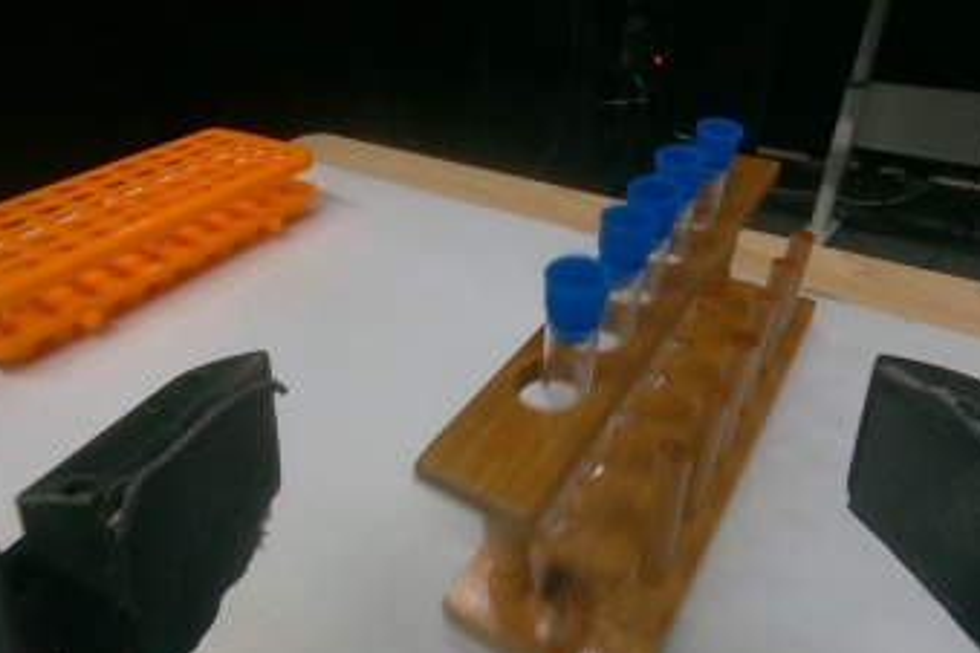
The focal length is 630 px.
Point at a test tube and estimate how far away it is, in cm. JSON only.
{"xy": [625, 235], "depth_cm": 17.2}
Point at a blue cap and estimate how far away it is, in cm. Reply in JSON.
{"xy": [573, 275], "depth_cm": 16.2}
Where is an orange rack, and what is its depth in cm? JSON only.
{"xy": [24, 270], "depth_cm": 33.7}
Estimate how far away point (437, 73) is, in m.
1.539
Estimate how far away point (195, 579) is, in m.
0.070
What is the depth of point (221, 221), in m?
0.434
